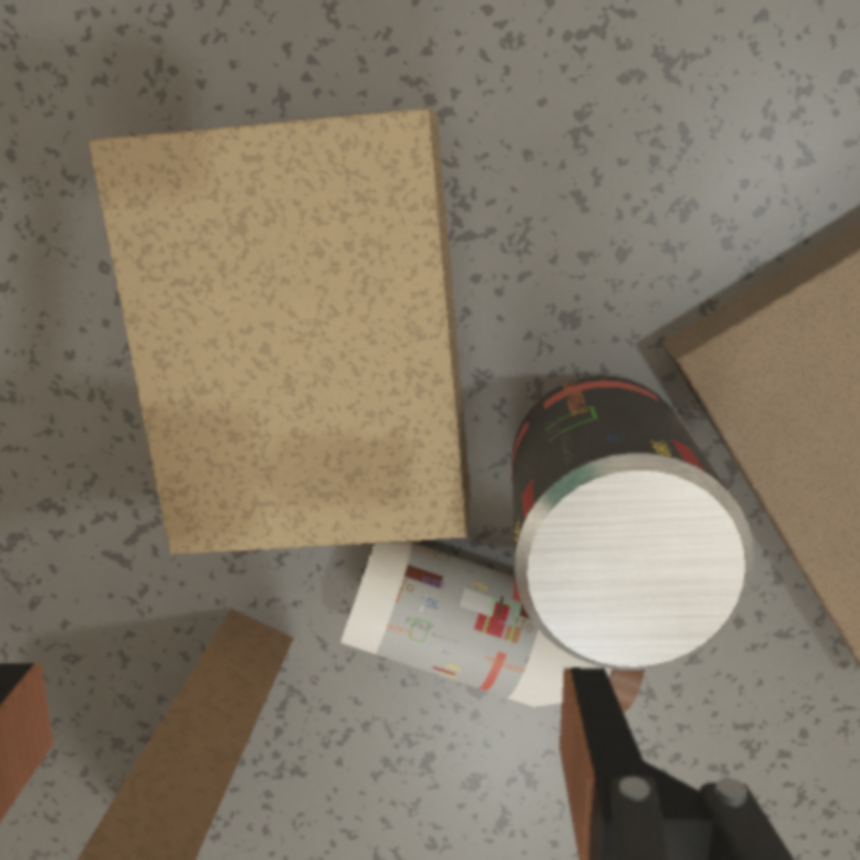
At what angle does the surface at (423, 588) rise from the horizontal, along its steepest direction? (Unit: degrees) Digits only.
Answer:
46
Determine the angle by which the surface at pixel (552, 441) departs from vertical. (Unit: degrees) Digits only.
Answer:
0
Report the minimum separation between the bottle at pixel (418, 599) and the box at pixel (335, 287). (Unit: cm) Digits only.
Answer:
0.6
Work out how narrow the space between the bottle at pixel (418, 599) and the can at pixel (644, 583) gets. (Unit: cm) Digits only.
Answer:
2.0
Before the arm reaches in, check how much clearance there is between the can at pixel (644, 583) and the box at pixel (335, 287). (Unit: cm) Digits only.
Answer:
1.9
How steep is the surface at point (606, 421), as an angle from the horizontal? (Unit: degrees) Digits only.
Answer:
90
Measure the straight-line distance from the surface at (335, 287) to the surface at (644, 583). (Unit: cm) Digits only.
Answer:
14.8
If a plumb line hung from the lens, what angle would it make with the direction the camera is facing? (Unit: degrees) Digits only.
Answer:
18
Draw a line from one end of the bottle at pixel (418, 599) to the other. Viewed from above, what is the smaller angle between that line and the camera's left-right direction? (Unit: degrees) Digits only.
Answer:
19
